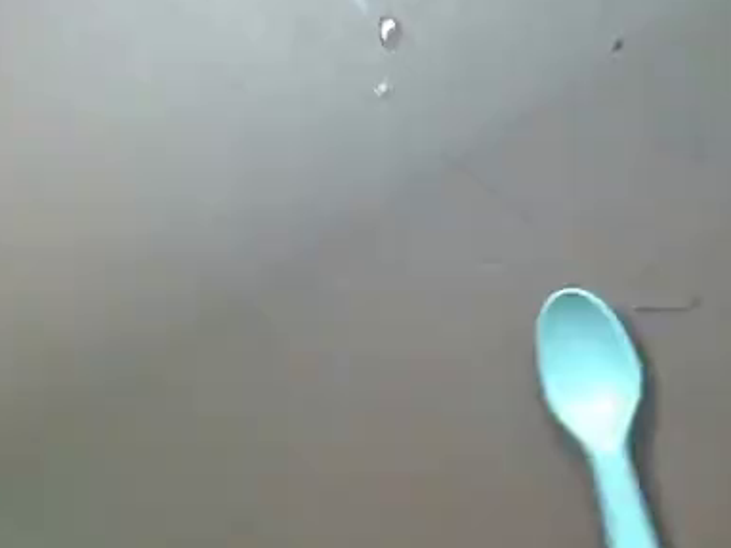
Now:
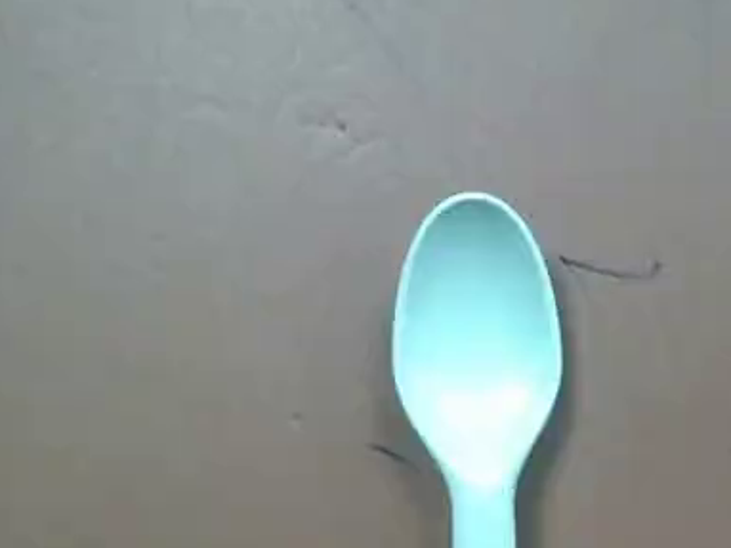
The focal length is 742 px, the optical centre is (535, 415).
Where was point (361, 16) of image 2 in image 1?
[490, 197]
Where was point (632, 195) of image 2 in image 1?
[668, 261]
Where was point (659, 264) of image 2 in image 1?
[696, 299]
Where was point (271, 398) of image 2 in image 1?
[491, 422]
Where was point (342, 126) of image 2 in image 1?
[494, 263]
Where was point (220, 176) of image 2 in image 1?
[437, 306]
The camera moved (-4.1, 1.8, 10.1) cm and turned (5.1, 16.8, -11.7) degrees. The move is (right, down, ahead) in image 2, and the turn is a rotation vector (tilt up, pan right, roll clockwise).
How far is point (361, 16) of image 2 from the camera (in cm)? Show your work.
In image 1: (490, 197)
Lens distortion: small
Corrected for the turn = (490, 197) rotated by (-5.1, -16.8, 11.7) degrees = (308, 230)
Disparity in y = 230 - 16 = 214 px
Pixels from centre = 230 - 415 = -185 px
Depth = (focal length * move down - pixels from centre * move ahead) / disparity = (742 * 1.8 - (-185) * 10.1) / 214 = (1335.6 - (-1868.5)) / 214 = 3204.1 / 214 = 15.0 cm
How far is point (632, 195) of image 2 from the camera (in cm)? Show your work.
In image 1: (668, 261)
Lens distortion: small
Corrected for the turn = (668, 261) rotated by (-5.1, -16.8, 11.7) degrees = (471, 338)
Disparity in x = 471 - 632 = -161 px
Pixels from centre = 471 - 535 = -64 px
Depth = (focal length * move right - pixels from centre * move ahead) / disparity = (742 * (-4.1) - (-64) * 10.1) / (-161) = (-3042.2 - (-646.4)) / (-161) = -2395.8 / (-161) = 14.9 cm
